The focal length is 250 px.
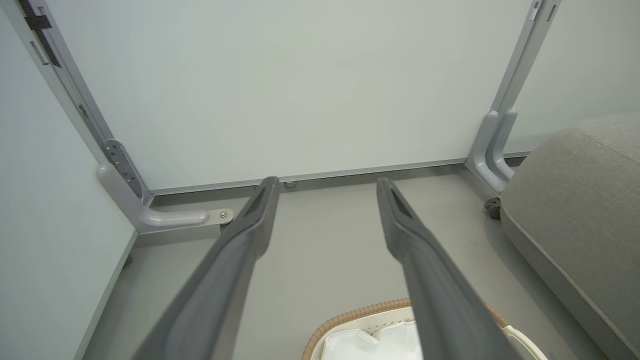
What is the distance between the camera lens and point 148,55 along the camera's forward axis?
445mm

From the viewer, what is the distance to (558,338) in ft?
1.398

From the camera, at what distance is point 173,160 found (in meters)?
0.589

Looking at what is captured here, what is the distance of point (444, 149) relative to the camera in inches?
28.16

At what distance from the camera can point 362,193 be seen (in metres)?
0.738

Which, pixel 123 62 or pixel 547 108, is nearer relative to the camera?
pixel 123 62

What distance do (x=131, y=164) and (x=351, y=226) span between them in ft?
1.834

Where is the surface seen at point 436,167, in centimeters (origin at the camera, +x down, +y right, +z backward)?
(-1.3, 39.6, -83.3)

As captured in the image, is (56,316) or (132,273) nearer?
(56,316)

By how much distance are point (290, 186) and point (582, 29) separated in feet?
2.821

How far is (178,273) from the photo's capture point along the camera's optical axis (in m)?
0.538

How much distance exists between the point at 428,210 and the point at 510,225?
19.5 centimetres

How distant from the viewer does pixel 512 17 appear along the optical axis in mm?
517

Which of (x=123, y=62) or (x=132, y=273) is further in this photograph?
(x=132, y=273)

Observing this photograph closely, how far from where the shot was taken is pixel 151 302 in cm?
48.9

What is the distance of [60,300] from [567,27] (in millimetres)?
1136

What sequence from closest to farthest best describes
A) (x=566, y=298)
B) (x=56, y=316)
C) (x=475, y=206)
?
(x=56, y=316)
(x=566, y=298)
(x=475, y=206)

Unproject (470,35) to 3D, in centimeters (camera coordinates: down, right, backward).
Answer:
(-30.0, 33.1, -52.7)

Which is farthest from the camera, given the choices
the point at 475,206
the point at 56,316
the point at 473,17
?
the point at 475,206

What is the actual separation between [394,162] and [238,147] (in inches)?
17.05

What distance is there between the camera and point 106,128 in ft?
1.677

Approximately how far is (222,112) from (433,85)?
1.633 feet

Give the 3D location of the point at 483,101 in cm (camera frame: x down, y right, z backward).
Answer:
(-18.6, 43.0, -63.7)
